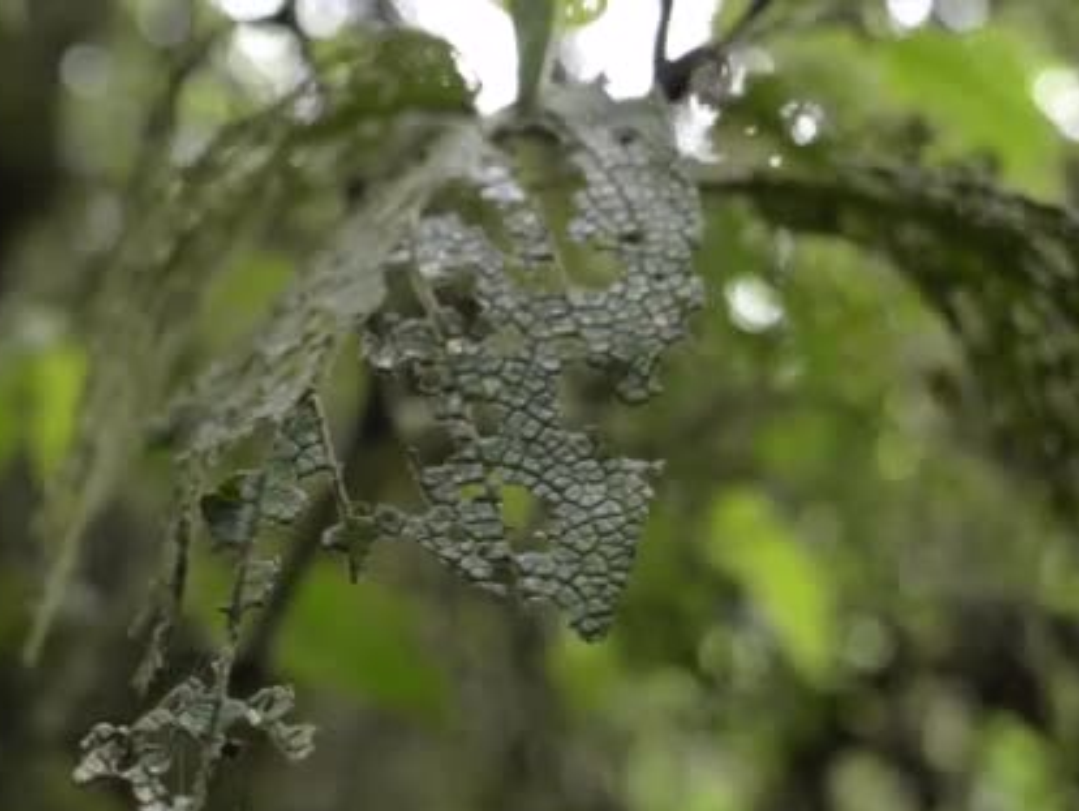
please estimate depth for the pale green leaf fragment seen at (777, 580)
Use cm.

It's about 88.6cm away.

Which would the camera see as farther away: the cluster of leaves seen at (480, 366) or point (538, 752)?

point (538, 752)

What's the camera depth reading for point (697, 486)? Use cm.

95.0cm.

